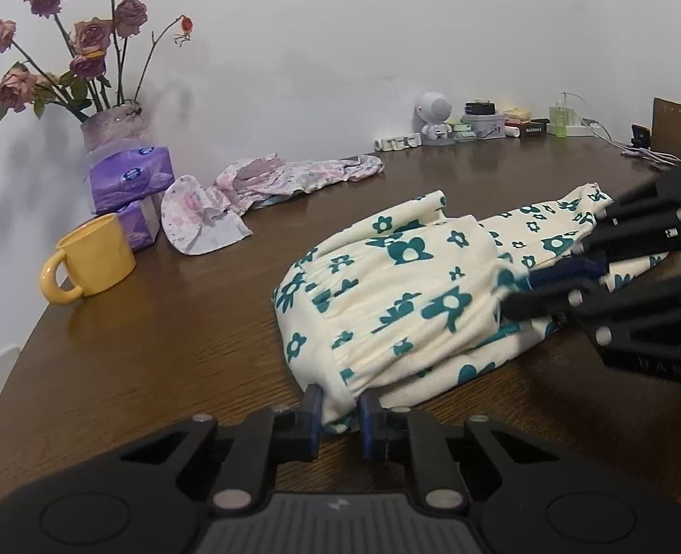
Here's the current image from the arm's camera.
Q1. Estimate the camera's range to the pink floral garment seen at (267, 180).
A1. 56.1 cm

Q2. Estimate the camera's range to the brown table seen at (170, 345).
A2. 25.8 cm

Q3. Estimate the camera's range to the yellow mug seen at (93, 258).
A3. 37.1 cm

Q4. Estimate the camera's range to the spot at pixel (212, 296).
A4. 31.7 cm

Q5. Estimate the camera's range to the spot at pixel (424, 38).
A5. 75.1 cm

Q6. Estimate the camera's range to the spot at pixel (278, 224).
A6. 45.7 cm

